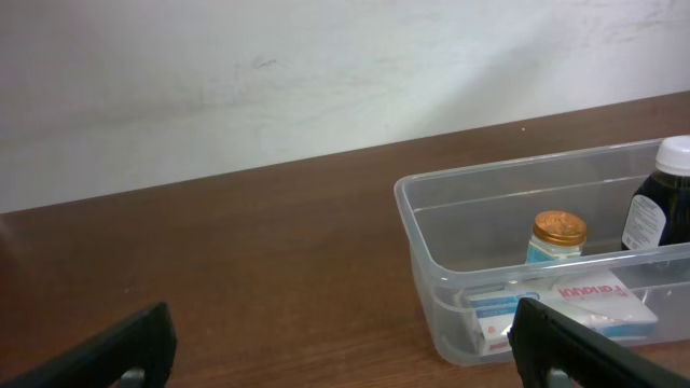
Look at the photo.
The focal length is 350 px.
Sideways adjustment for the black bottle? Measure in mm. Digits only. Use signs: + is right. +256
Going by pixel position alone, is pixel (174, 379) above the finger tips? no
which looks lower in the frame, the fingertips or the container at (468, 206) the fingertips
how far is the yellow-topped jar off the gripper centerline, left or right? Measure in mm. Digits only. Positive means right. +183
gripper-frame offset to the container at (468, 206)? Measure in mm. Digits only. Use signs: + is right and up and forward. (+114, -81, +217)
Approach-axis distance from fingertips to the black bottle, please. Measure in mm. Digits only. 175
